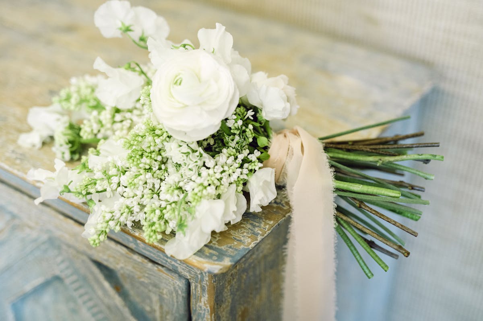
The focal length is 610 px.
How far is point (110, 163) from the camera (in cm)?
40.5
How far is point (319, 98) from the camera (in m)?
0.581
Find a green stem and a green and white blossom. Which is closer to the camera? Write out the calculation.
Green stem: pixel (380, 157), depth ≈ 44.6 cm
Green and white blossom: pixel (272, 96), depth ≈ 40.1 cm
Comparison: 40.1 < 44.6
Answer: green and white blossom
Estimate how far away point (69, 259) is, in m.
0.471
